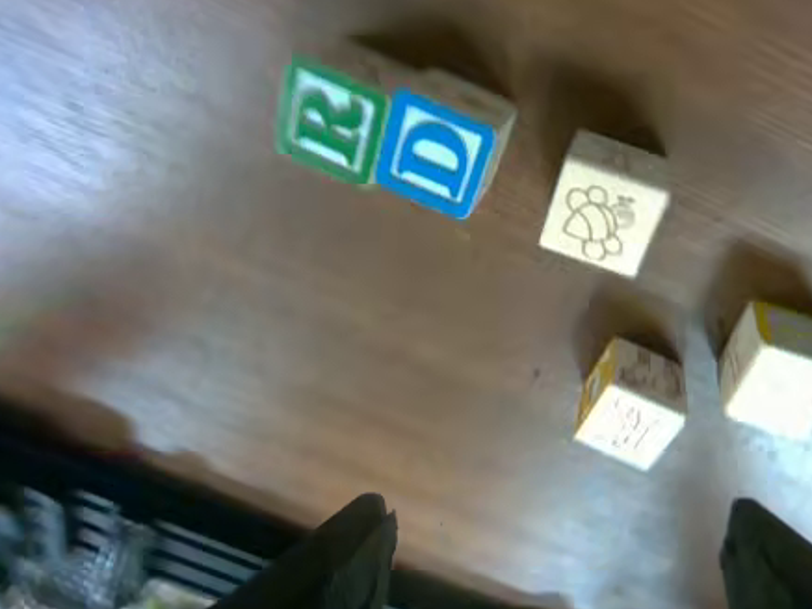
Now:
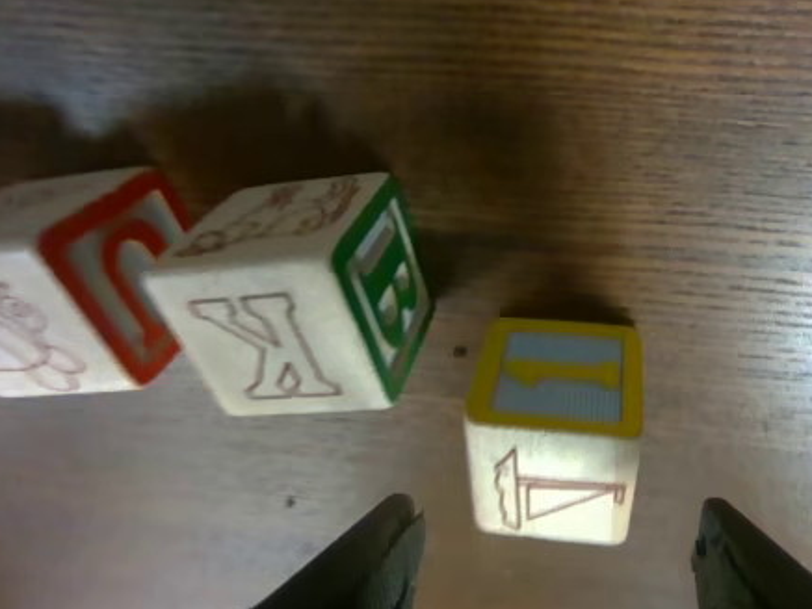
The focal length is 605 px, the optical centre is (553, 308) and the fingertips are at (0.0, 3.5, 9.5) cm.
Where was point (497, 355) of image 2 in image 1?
[761, 314]
